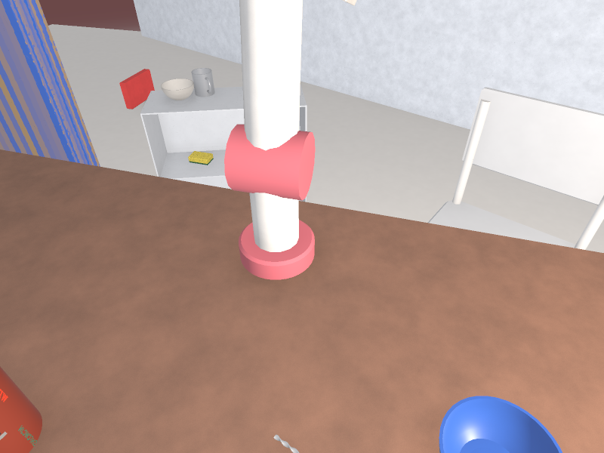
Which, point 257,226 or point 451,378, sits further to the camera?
point 257,226

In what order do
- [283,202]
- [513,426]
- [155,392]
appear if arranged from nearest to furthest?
[513,426] < [155,392] < [283,202]

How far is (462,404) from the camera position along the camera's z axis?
1.287 feet

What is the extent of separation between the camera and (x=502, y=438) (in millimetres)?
397

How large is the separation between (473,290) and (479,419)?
193mm

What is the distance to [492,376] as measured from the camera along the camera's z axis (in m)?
0.46

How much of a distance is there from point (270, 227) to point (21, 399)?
0.32 metres

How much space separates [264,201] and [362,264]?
18.0cm

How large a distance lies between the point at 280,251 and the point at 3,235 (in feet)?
1.49

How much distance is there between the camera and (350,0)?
2.455 ft

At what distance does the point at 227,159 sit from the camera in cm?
47.8

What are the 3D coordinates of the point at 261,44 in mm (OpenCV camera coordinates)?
(-41, -184, 412)

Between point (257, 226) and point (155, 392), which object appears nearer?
point (155, 392)

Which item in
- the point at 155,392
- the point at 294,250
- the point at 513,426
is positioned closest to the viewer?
the point at 513,426

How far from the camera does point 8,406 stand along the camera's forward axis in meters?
0.36

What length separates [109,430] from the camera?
0.41 meters

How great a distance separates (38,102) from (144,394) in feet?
4.52

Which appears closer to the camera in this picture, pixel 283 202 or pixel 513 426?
pixel 513 426

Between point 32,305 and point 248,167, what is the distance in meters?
0.35

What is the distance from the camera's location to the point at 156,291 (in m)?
0.56

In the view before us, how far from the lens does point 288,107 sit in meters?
0.45

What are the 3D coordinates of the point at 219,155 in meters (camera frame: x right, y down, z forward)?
(-0.395, -0.337, 1.945)

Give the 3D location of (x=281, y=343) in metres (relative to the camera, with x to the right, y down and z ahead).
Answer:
(-0.025, 0.142, 0.491)
